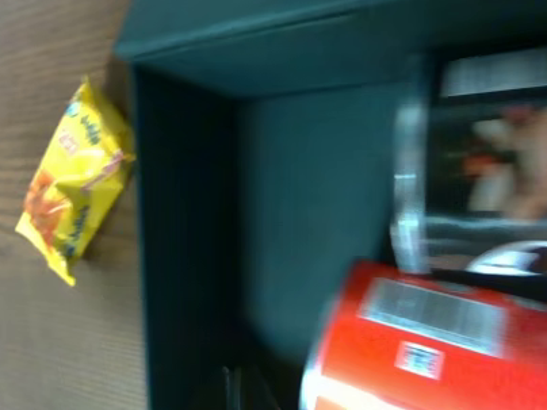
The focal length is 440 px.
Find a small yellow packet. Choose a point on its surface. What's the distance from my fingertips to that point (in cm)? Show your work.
Where the fingertips would meet: pixel (226, 398), depth ≈ 9.5 cm
Small yellow packet: pixel (83, 173), depth ≈ 23.4 cm
Forward = object depth − fingertip depth = 23.4 − 9.5 = 13.9 cm
Right of the fingertips ≈ -7.7 cm
Down from the fingertips ≈ -6.9 cm
Straight-line distance = √(forward² + right² + down²) = √(13.9² + (-7.7)² + (-6.9)²) = 17.3 cm
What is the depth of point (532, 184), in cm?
10.8
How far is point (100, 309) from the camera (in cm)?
28.0
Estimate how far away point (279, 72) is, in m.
0.165
